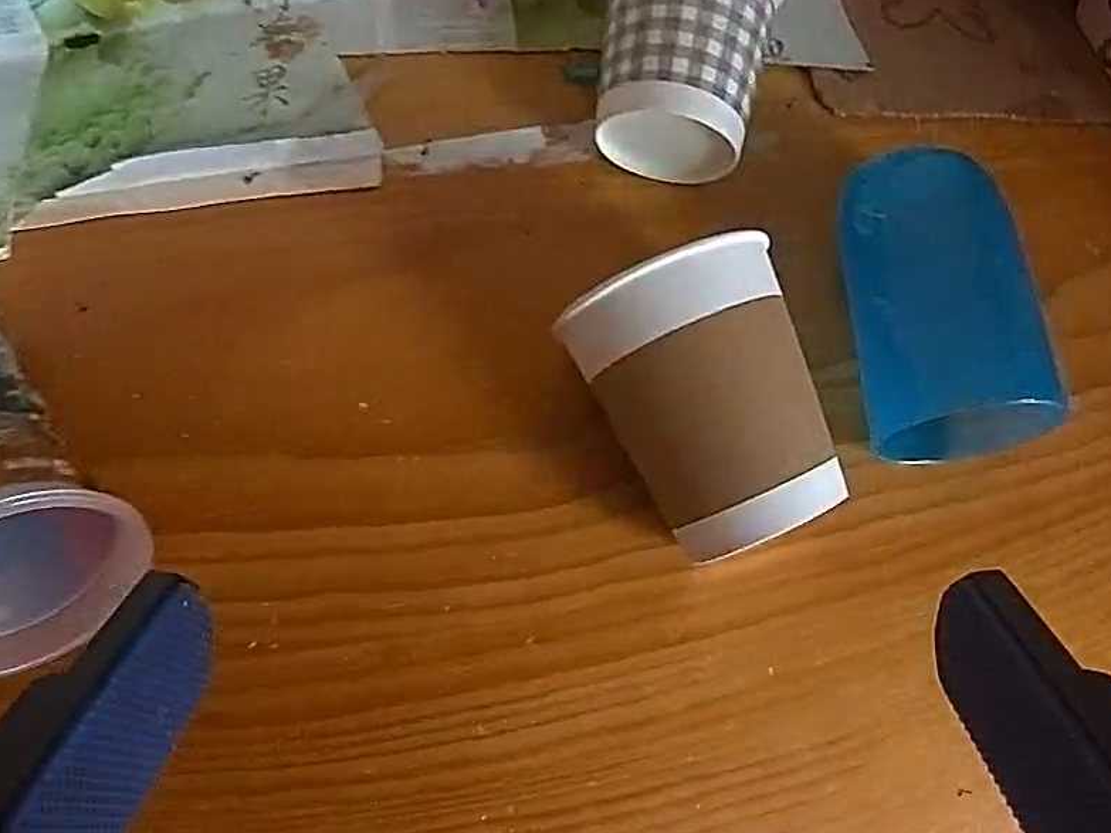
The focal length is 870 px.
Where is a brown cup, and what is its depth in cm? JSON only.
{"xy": [714, 398], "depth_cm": 23.4}
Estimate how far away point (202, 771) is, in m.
0.228
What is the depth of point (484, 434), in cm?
28.2
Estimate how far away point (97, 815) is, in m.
0.074
